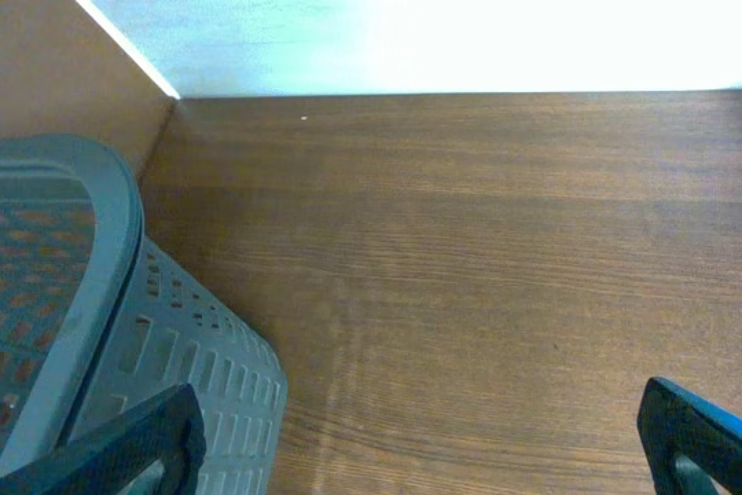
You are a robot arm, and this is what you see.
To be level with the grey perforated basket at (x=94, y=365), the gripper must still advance 6 cm.
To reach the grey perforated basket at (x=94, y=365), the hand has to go left.
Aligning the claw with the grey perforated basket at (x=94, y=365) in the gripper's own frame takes 12 cm to the left and 4 cm down.
